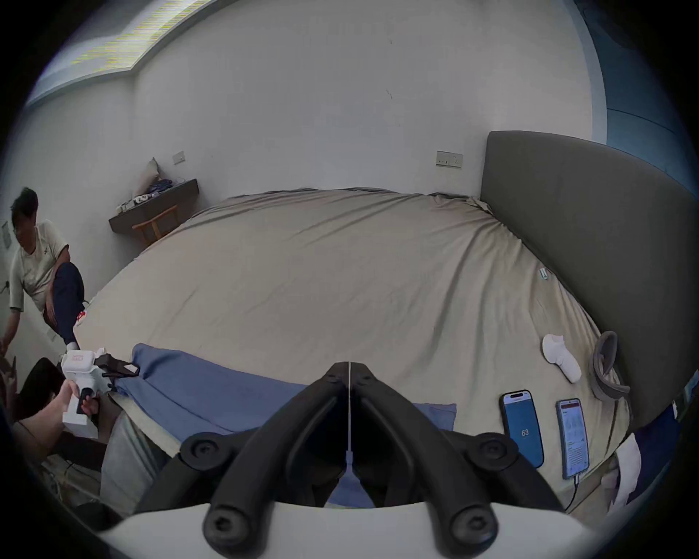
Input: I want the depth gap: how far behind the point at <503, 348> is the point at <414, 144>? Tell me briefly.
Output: Looks like 29.4 inches.
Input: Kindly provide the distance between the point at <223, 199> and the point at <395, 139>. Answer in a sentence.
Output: I get 56.2 inches.
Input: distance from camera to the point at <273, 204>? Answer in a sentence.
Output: The camera is 44.2 inches from the point at <273, 204>.
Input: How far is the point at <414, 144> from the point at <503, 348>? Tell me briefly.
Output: Somewhere around 48.8 inches.
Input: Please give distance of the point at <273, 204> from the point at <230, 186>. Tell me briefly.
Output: 26.1 inches
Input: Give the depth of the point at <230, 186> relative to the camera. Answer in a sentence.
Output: It's 55.0 inches away.
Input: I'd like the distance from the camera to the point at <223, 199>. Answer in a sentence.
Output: That's 58.0 inches.
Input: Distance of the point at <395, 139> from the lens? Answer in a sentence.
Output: It's about 42.5 inches away.
